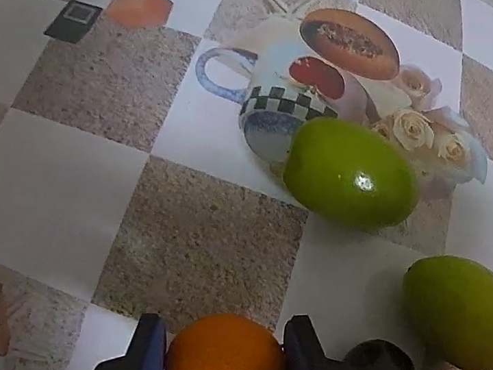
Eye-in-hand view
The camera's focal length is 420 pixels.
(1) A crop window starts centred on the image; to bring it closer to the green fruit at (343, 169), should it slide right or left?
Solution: right
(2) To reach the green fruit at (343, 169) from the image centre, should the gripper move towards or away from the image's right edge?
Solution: towards
